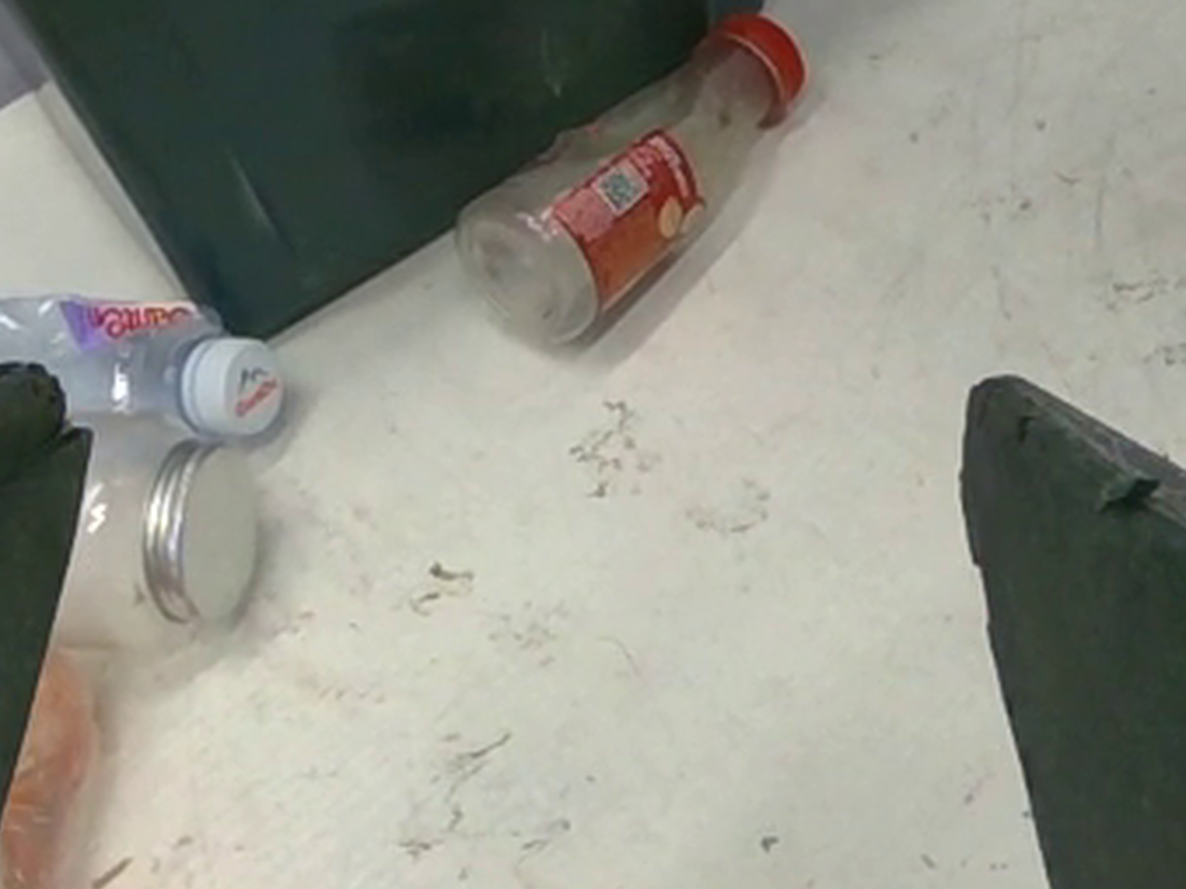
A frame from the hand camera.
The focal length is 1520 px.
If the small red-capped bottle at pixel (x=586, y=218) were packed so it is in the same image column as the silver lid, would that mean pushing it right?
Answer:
No
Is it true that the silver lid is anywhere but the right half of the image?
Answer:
Yes
